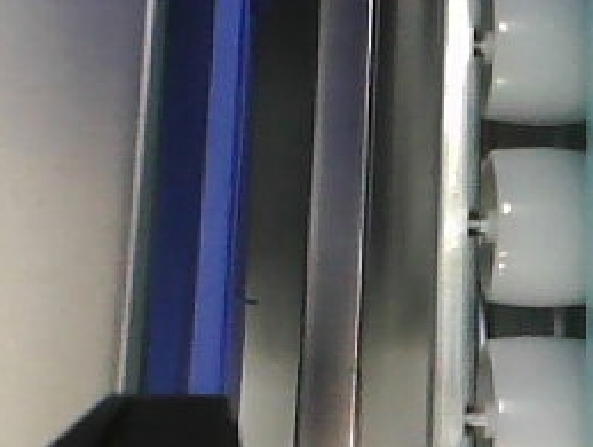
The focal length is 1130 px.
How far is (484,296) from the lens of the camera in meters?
0.208

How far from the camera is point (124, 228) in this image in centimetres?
19.2

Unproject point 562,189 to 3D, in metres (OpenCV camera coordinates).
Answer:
(0.047, -0.006, 0.199)

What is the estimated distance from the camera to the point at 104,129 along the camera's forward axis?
19.6 centimetres

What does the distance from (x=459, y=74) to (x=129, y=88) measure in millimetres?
57

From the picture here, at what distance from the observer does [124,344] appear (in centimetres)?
19.6

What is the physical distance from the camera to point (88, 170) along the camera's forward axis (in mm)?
193

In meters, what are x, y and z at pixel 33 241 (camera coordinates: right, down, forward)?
(-0.042, 0.003, 0.192)

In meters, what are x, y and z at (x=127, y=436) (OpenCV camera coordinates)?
(-0.015, 0.019, 0.104)

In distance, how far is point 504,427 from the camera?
0.637ft

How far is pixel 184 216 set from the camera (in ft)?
0.700

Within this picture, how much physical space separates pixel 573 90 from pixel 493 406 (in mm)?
58

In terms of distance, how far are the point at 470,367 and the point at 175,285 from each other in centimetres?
5.5

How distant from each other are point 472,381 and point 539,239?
2.9 centimetres

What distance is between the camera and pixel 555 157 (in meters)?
0.202

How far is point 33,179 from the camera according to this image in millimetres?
193
